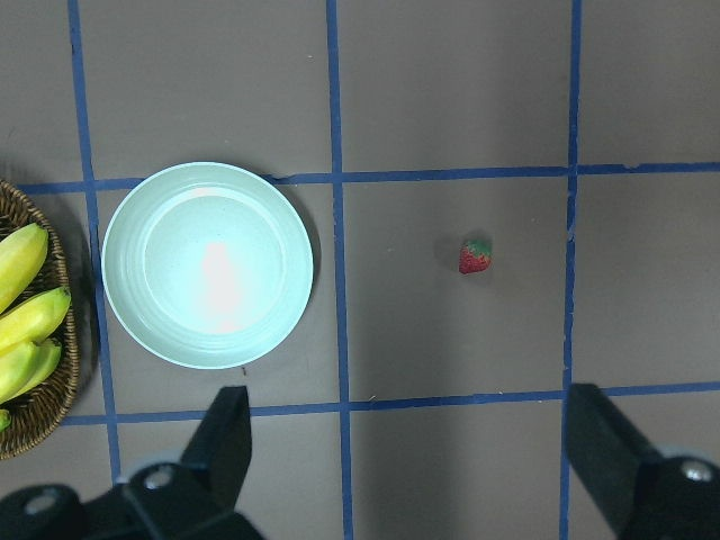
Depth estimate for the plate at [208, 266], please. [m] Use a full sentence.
The camera's distance to the plate at [208, 266] comes out to 0.514 m.
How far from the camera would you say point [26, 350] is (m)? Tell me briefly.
In camera coordinates, point [26, 350] has a depth of 0.446 m.
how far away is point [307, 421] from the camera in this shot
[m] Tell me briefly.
Point [307, 421] is at a depth of 0.548 m.
